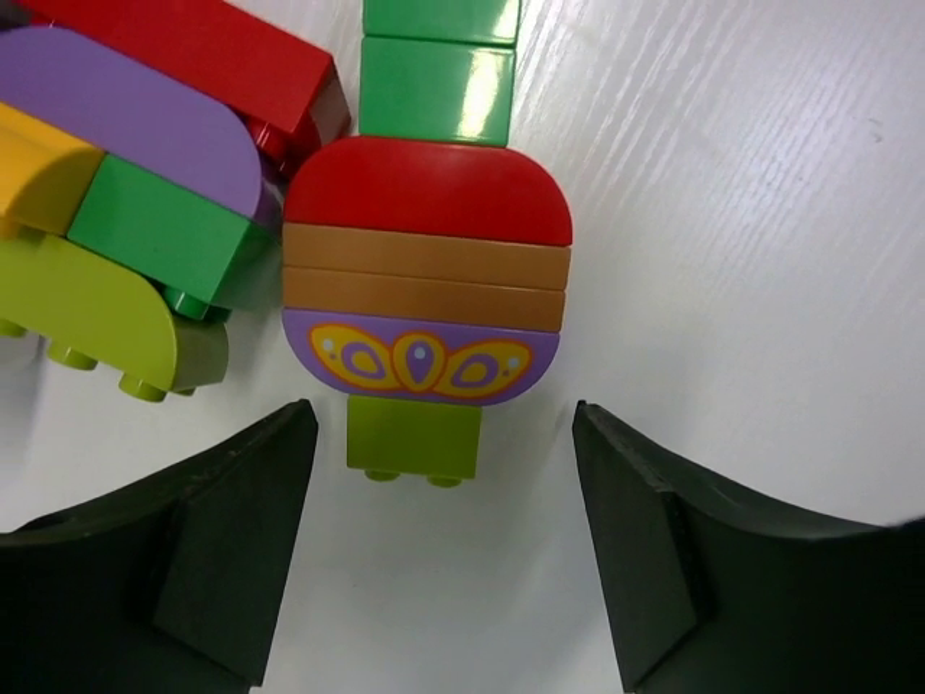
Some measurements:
Input: How far forward along the gripper's pointing direction does the green brick at x=425, y=90 sit relative to the gripper's fingertips, in cm?
Output: about 3.4 centimeters
Input: left/right distance from the fingertips to the green brick at x=425, y=90
[cm]
Output: left by 0.2 centimeters
